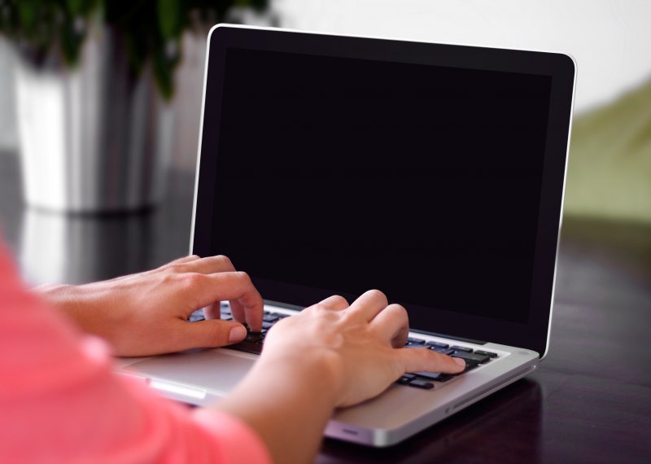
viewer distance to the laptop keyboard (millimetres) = 1066
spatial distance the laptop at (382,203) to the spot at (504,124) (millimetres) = 120
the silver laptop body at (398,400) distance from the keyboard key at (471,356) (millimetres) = 120
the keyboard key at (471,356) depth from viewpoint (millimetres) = 1034
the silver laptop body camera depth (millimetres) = 931
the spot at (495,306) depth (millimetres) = 1072
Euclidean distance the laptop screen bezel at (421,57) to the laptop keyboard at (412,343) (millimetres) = 225
